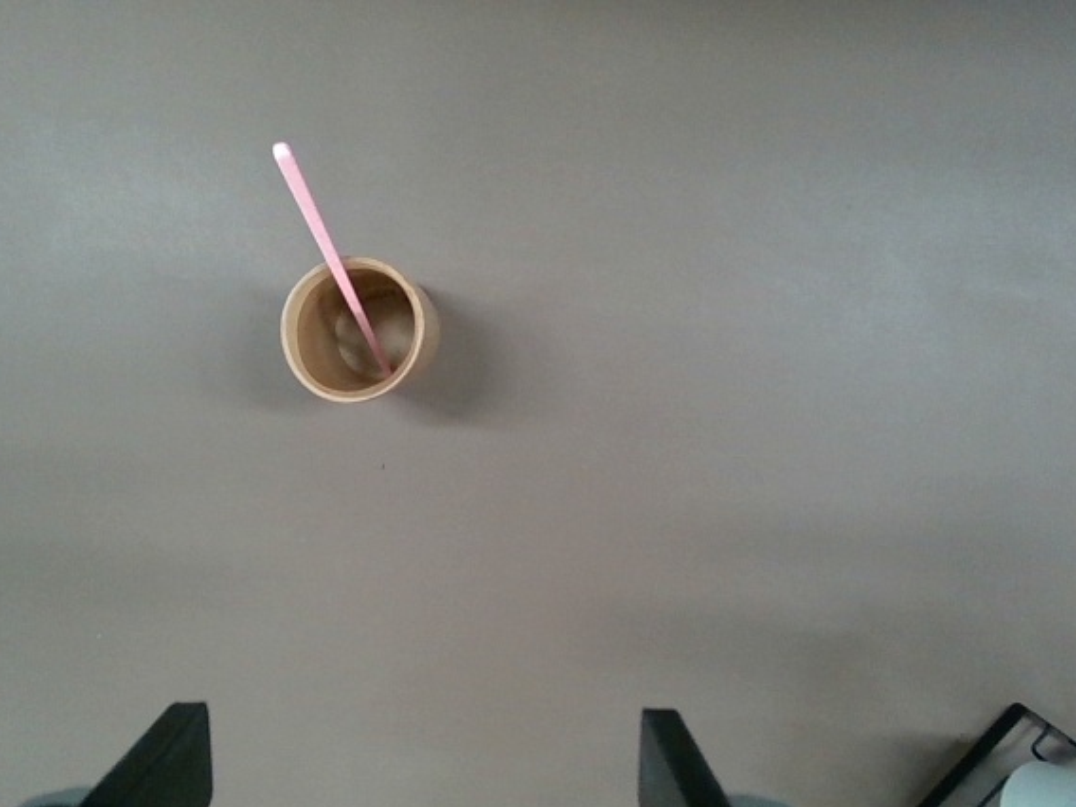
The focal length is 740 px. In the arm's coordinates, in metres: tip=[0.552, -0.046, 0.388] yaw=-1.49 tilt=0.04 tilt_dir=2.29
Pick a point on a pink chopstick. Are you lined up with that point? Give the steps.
Pink chopstick: pixel (283, 156)
Where the gripper would land: (477, 463)
Error right in the image: about -0.081 m
Error up in the image: about 0.173 m
Image right, in the arm's axes = (cos(yaw), sin(yaw)) = (cos(-1.49), sin(-1.49)) = (0.081, -0.997)
Image up, in the arm's axes = (-sin(yaw), cos(yaw)) = (0.997, 0.081)
Move = error right * image right + error up * image up = -0.081 * (0.081, -0.997) + 0.173 * (0.997, 0.081) = (0.166, 0.095) m
Goal = tip + move = (0.552, -0.046) + (0.166, 0.095) = (0.718, 0.049) m
Length of the move = sqrt(0.166^2 + 0.095^2) = 0.191 m
Lined up (within 0.02 m)? 0.191 >= 0.02, so no
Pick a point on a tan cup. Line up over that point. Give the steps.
Tan cup: pixel (330, 358)
Where the gripper would land: (477, 463)
Error right in the image: about -0.097 m
Error up in the image: about 0.080 m
Image right, in the arm's axes = (cos(yaw), sin(yaw)) = (cos(-1.49), sin(-1.49)) = (0.081, -0.997)
Image up, in the arm's axes = (-sin(yaw), cos(yaw)) = (0.997, 0.081)
Move = error right * image right + error up * image up = -0.097 * (0.081, -0.997) + 0.080 * (0.997, 0.081) = (0.072, 0.103) m
Goal = tip + move = (0.552, -0.046) + (0.072, 0.103) = (0.624, 0.057) m
Length of the move = sqrt(0.072^2 + 0.103^2) = 0.126 m
Lined up before moving (within 0.02 m)? 0.126 >= 0.02, so no
